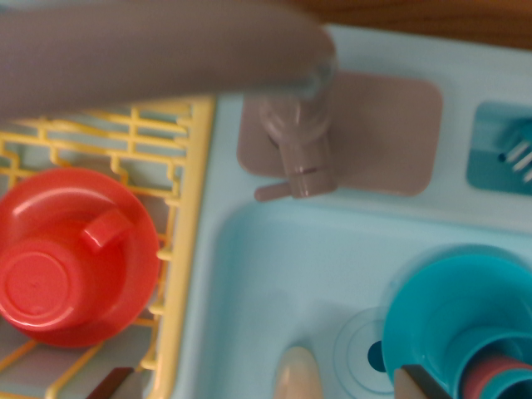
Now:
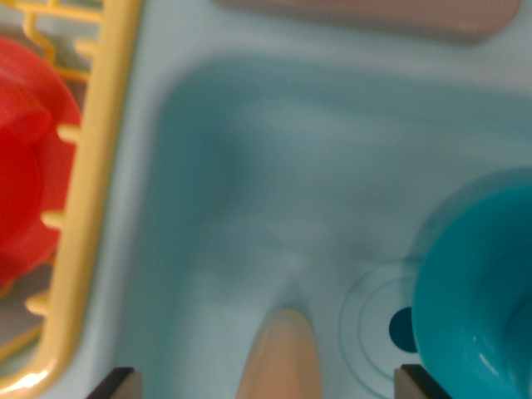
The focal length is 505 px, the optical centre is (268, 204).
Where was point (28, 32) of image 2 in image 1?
[115, 168]
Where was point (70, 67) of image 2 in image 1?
[139, 186]
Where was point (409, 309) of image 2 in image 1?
[380, 342]
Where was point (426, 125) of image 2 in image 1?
[386, 219]
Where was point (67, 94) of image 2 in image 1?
[142, 210]
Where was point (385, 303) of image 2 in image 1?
[364, 339]
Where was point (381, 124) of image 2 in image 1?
[356, 218]
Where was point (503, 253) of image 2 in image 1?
[441, 302]
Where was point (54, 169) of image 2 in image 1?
[134, 260]
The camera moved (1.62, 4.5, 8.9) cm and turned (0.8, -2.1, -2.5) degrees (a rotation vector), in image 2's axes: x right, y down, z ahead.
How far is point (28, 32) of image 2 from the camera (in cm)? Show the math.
In image 1: (115, 168)
Lens distortion: small
With the camera's turn undone = (115, 168) rotated by (-0.8, 2.1, 2.5) degrees = (137, 169)
Shift in y = 169 − 32 = 137 px
Pixels from centre = 169 − 204 = -35 px
Depth = (focal length × move down − pixels from centre × move ahead) ÷ shift = (505 × 4.5 − (-35) × 8.9) ÷ 137 = (2272.5 − (-311.5)) ÷ 137 = 2584 ÷ 137 = 18.9 cm
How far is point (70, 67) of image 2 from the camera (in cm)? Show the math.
In image 1: (139, 186)
Lens distortion: small
With the camera's turn undone = (139, 186) rotated by (-0.8, 2.1, 2.5) degrees = (159, 188)
Shift in y = 188 − 67 = 121 px
Pixels from centre = 188 − 204 = -16 px
Depth = (focal length × move down − pixels from centre × move ahead) ÷ shift = (505 × 4.5 − (-16) × 8.9) ÷ 121 = (2272.5 − (-142.4)) ÷ 121 = 2414.9 ÷ 121 = 20.0 cm
